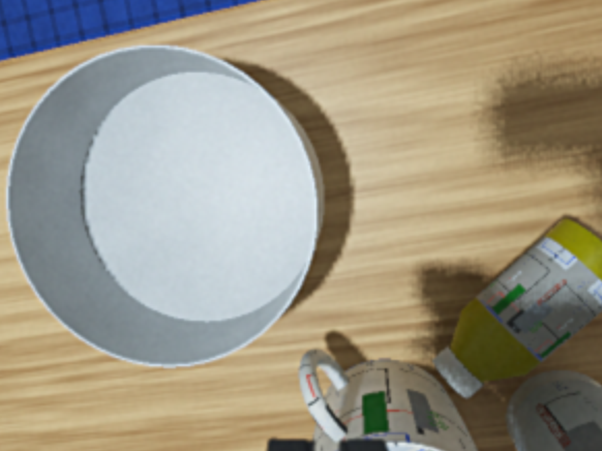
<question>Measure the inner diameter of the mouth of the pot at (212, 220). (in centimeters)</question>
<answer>16.4</answer>
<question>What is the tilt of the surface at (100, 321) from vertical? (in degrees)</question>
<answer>0</answer>
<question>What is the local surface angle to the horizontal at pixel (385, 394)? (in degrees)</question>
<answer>88</answer>
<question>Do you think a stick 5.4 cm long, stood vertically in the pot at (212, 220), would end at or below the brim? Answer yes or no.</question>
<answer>Yes.</answer>
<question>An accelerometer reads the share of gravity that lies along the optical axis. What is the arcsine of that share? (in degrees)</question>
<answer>81</answer>
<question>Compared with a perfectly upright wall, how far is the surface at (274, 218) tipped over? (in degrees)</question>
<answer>90</answer>
